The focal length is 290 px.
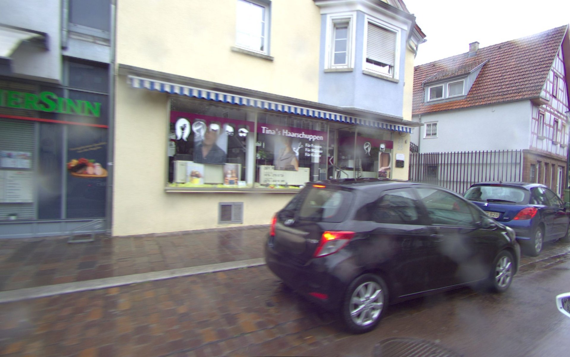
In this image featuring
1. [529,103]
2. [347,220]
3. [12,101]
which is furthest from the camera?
[529,103]

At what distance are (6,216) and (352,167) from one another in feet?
28.2

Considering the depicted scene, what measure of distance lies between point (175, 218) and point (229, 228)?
52.5 inches

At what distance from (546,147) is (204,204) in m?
22.3

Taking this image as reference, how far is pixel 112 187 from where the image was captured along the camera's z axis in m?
6.18

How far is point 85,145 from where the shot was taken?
20.5 ft

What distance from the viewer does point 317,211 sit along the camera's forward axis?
12.3 ft

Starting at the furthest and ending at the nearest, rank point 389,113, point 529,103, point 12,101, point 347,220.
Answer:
1. point 529,103
2. point 389,113
3. point 12,101
4. point 347,220

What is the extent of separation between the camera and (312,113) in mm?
8216

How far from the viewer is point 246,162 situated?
25.7ft

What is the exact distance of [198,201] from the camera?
7116 millimetres

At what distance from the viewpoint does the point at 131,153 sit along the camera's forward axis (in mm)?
6326

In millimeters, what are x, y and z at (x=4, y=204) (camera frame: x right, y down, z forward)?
(-5578, 454, 5758)

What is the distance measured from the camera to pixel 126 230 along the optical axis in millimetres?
6337

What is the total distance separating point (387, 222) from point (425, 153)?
63.8 feet

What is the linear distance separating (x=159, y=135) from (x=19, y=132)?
258cm

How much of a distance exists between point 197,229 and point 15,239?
335 centimetres

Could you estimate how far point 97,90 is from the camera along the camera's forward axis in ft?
20.7

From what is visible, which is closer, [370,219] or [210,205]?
[370,219]

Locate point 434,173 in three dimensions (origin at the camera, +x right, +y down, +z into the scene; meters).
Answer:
(10.06, -0.49, 19.98)

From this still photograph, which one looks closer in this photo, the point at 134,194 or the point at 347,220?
the point at 347,220

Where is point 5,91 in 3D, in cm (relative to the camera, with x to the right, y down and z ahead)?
(-527, -161, 547)
